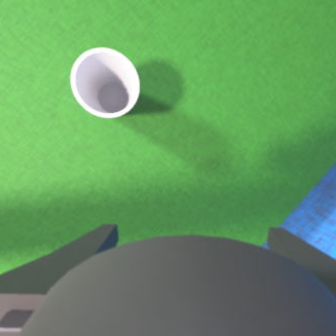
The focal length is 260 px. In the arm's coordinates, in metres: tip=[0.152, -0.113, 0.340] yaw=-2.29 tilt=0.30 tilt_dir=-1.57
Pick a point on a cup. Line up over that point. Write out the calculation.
Cup: pixel (105, 82)
Where the gripper would land: (151, 167)
Offset right in the image ≈ -0.063 m
Offset up in the image ≈ 0.123 m
Image right, in the arm's axes = (cos(yaw), sin(yaw)) = (cos(-2.29), sin(-2.29)) = (-0.659, -0.752)
Image up, in the arm's axes = (-sin(yaw), cos(yaw)) = (0.752, -0.659)
Move = offset right × image right + offset up × image up = -0.063 × (-0.659, -0.752) + 0.123 × (0.752, -0.659) = (0.134, -0.034) m
Goal = tip + move = (0.152, -0.113) + (0.134, -0.034) = (0.286, -0.147) m
Length of the move = √(0.134² + (-0.034)²) = 0.138 m
Lined up already (within 0.02 m)? 0.138 ≥ 0.02, so no
